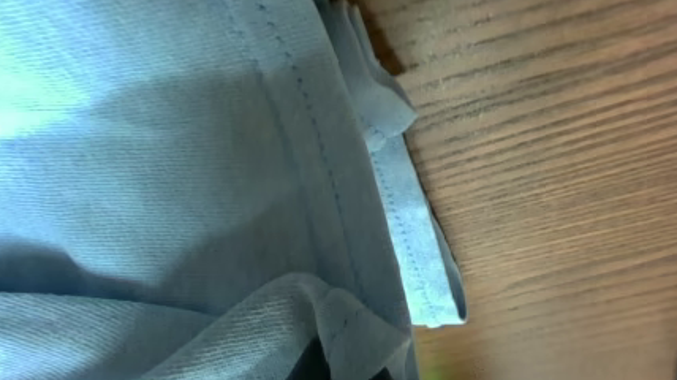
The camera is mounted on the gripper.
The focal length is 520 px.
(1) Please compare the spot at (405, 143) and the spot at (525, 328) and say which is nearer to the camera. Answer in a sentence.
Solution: Weighing the spot at (405, 143) against the spot at (525, 328) for camera distance, the nearer is the spot at (405, 143).
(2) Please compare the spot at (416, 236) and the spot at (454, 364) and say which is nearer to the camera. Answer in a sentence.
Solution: Weighing the spot at (416, 236) against the spot at (454, 364) for camera distance, the nearer is the spot at (416, 236).
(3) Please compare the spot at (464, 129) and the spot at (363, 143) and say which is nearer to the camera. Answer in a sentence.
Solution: Weighing the spot at (464, 129) against the spot at (363, 143) for camera distance, the nearer is the spot at (363, 143).
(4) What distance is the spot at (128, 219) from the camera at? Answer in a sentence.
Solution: The spot at (128, 219) lies at roughly 14.0 cm from the camera.
